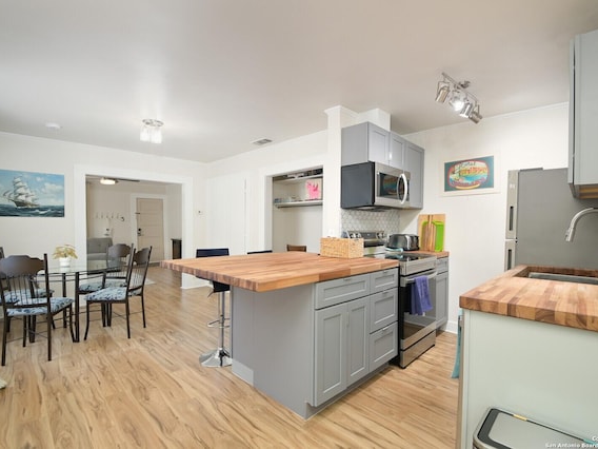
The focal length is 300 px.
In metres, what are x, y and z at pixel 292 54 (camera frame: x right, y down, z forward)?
(-0.05, -1.24, 2.16)

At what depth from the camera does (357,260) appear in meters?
2.44

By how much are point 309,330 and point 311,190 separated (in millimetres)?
3138

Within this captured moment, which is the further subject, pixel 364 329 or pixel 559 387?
pixel 364 329

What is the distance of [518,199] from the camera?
2560mm

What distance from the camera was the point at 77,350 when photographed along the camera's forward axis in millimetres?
2882

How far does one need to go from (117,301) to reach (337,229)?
8.23 ft

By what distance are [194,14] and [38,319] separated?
428cm

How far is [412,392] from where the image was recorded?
222 centimetres

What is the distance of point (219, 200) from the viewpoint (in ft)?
18.5

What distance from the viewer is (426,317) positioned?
9.60 ft

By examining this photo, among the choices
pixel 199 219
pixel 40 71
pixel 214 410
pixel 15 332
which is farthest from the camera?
pixel 199 219

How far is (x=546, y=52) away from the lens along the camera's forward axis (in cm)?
205

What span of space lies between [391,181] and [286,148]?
189 cm

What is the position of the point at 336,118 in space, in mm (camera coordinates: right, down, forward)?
(393, -1116, 3124)

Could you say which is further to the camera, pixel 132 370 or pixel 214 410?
pixel 132 370

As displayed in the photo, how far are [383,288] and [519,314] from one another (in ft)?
4.33

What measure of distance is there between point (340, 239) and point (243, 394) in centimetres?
144

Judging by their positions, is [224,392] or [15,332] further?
[15,332]

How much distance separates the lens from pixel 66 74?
2.44 metres

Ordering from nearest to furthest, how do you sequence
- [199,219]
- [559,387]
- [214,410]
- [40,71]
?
[559,387] → [214,410] → [40,71] → [199,219]

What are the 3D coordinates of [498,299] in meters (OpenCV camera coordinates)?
(0.77, 0.29, 1.14)

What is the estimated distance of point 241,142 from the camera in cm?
455
